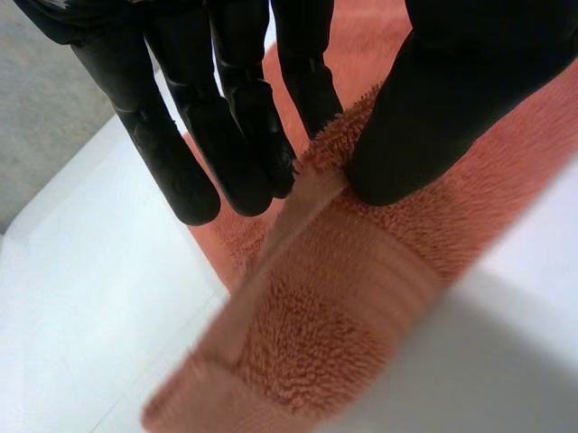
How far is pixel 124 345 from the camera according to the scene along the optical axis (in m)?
0.252

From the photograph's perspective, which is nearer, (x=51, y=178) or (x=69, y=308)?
(x=69, y=308)

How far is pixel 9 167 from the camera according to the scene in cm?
58.0

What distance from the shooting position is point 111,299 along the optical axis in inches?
11.40

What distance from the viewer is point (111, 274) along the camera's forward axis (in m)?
0.308

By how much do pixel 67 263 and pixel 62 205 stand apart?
156 mm

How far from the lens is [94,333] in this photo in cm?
27.8

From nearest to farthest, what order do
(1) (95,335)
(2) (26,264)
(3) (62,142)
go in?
(1) (95,335) < (2) (26,264) < (3) (62,142)

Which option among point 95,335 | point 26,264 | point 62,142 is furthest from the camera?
point 62,142

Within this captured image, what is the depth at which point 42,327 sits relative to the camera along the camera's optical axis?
0.328 meters

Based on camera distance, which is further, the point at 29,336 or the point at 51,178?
the point at 51,178

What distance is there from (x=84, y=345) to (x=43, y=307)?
0.365ft

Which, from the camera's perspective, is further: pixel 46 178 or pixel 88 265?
pixel 46 178

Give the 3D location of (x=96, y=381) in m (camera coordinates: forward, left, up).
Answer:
(0.248, 0.136, -0.114)

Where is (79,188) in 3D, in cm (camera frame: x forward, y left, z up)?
(49.0, 29.3, 4.4)

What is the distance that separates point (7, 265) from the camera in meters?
0.487

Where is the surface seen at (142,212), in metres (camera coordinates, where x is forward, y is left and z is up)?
(0.338, 0.141, 0.007)

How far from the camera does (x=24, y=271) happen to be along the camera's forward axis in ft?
1.422

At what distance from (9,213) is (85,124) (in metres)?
0.201

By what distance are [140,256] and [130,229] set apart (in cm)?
4.8

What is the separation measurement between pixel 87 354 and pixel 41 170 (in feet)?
1.550

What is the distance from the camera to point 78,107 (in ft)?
1.958

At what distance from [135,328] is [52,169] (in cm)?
49.6
